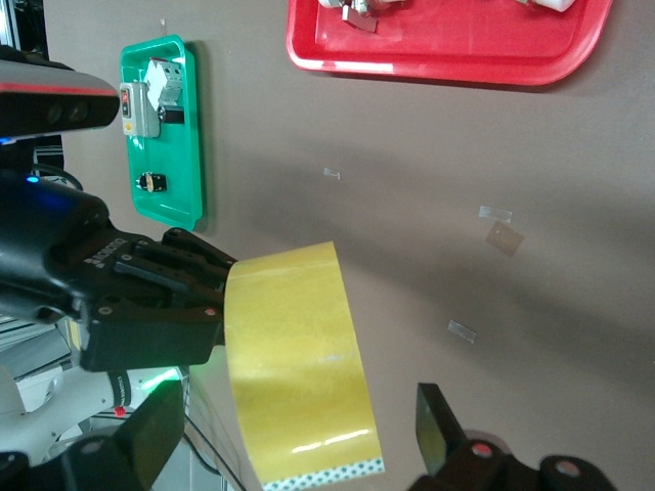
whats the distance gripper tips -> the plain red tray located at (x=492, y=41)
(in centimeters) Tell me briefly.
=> 33.9 cm in a straight line.
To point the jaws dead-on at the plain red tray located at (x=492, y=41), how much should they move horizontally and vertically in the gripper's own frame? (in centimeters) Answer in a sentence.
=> The gripper should go 15.6 cm right and 21.9 cm up.
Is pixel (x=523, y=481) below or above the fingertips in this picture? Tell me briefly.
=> Pixel (x=523, y=481) appears below the fingertips in the picture.
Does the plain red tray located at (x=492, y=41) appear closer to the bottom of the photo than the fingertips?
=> No.
